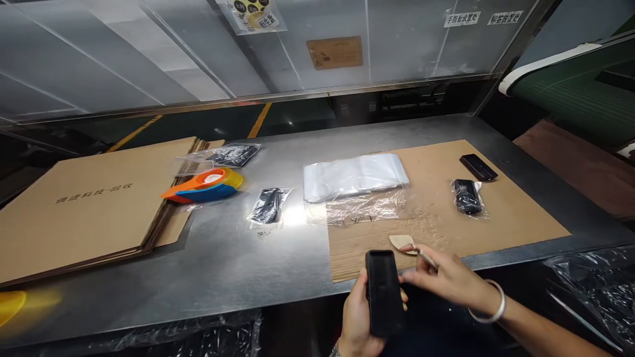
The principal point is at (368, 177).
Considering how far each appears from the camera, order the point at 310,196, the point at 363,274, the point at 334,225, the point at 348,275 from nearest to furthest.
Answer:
the point at 363,274 < the point at 348,275 < the point at 334,225 < the point at 310,196

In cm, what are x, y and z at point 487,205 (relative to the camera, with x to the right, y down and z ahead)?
(31.4, 9.7, 41.7)

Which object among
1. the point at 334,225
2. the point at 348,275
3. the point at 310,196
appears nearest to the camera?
the point at 348,275

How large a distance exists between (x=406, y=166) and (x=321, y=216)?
0.320 meters

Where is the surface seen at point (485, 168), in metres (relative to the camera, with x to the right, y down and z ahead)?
(0.357, -0.041, 0.485)

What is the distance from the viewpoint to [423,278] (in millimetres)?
213

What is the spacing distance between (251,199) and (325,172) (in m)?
0.245

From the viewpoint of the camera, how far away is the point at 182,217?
17.98 inches

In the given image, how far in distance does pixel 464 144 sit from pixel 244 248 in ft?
2.540

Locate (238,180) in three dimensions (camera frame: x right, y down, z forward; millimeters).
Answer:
(-429, 9, 519)

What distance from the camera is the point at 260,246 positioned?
15.06 inches

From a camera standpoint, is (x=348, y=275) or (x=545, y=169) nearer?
(x=348, y=275)

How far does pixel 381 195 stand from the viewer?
1.441 ft

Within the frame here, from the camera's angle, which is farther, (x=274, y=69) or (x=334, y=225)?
(x=274, y=69)

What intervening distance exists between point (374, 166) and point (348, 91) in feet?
1.201

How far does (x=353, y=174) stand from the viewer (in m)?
0.460

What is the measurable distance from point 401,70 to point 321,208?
0.612m

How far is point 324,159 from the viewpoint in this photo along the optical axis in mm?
572

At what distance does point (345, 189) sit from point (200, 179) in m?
0.450

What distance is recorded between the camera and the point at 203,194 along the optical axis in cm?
46.6

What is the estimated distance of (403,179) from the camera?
449mm

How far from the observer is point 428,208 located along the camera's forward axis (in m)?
0.419

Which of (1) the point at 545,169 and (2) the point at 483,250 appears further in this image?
(1) the point at 545,169
